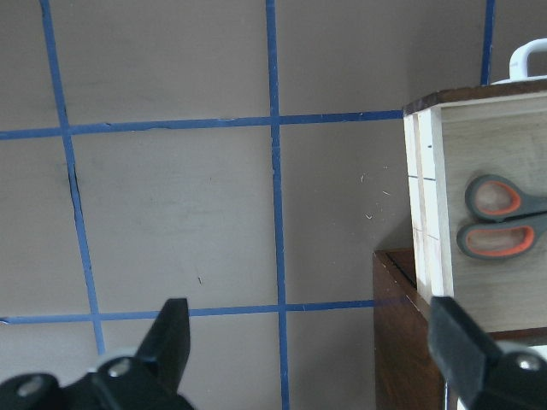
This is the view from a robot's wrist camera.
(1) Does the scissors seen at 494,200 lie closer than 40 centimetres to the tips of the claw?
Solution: yes
